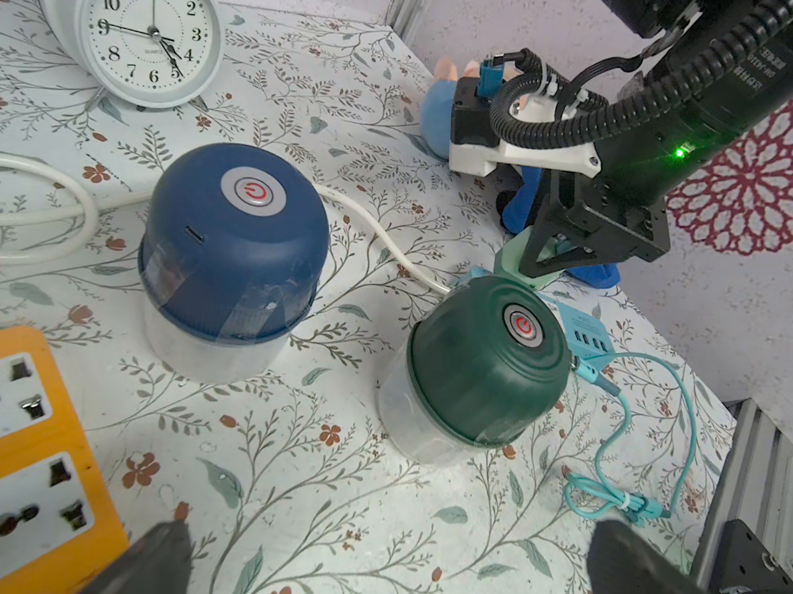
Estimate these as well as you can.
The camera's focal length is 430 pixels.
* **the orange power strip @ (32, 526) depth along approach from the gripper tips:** 0.050 metres
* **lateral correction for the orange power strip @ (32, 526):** Left
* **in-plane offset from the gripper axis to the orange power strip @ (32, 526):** Left: 0.143 metres, down: 0.061 metres
